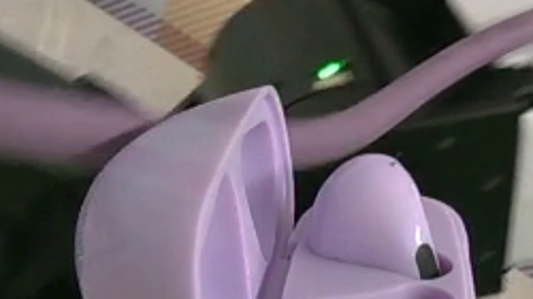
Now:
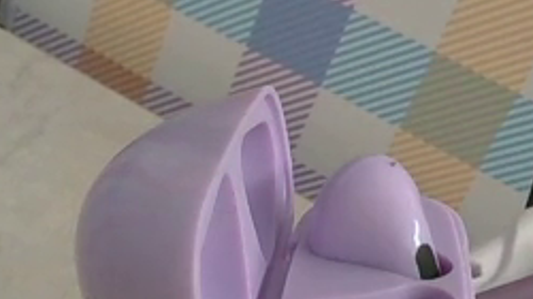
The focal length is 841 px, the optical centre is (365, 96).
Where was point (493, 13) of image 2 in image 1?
out of view
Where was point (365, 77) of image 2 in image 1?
hidden
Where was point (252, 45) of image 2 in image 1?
hidden
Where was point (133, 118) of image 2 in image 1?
hidden
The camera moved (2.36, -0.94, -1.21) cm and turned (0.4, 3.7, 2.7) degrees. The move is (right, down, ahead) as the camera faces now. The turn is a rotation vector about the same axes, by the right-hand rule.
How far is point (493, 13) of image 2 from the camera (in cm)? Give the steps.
In image 1: out of view, so can't triangulate
Estimated depth ≈ 76.4 cm
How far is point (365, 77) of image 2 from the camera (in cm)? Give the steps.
In image 1: hidden, so can't triangulate
Estimated depth ≈ 82.4 cm
